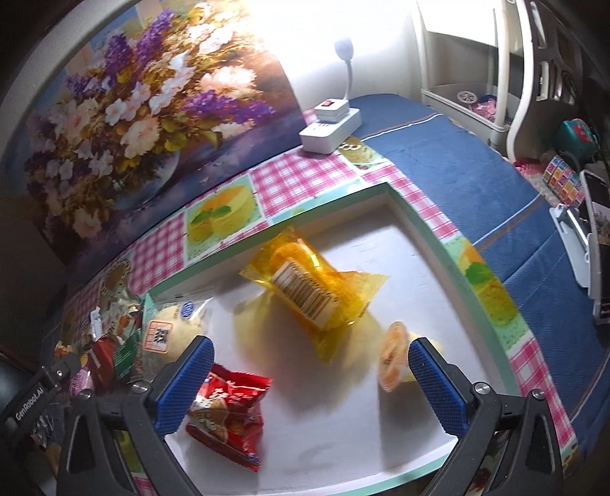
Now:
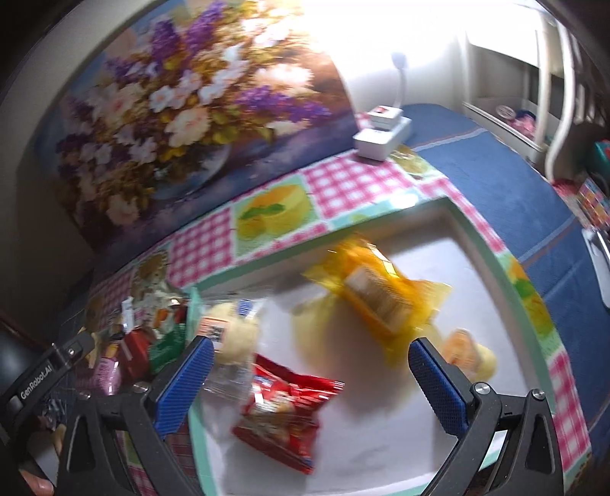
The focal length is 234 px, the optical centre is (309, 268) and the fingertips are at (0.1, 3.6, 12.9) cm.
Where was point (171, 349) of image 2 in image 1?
[130, 354]
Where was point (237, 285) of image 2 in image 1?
[186, 288]
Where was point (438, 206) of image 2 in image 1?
[378, 194]
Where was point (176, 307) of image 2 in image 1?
[135, 313]
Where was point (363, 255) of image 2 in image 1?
[290, 250]
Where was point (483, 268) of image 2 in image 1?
[430, 255]
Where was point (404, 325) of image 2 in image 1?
[334, 319]
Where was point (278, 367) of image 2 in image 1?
[216, 365]
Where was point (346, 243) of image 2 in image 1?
[276, 239]
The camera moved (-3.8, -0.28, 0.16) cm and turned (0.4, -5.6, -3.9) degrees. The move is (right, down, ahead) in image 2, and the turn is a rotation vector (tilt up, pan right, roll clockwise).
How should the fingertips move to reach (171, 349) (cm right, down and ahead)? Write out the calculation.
Same point in image 1: (130, 354)
Lens distortion: too large to triangulate
Estimated depth ≈ 21.4 cm
Right of the camera ≈ -15.1 cm
Down from the camera ≈ 8.9 cm
Offset = (right, down, depth) - fingertips = (-15.1, 8.9, 21.4) - (0.1, 3.6, 12.9) = (-15.2, 5.3, 8.5) cm
Is that point where the fingertips would close? no
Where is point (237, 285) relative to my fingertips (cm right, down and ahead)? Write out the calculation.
Same point in image 1: (186, 288)
Lens distortion: too large to triangulate
Estimated depth ≈ 24.5 cm
Right of the camera ≈ -7.7 cm
Down from the camera ≈ 1.9 cm
Offset = (right, down, depth) - fingertips = (-7.7, 1.9, 24.5) - (0.1, 3.6, 12.9) = (-7.8, -1.7, 11.6) cm
Is that point where the fingertips would close? no
